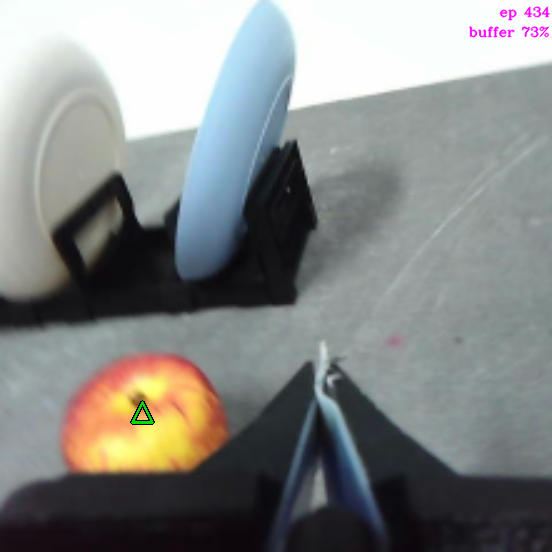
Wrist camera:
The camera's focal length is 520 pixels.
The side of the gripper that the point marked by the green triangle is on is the left.
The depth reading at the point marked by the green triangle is 224 mm.
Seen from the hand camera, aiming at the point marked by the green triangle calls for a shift down.
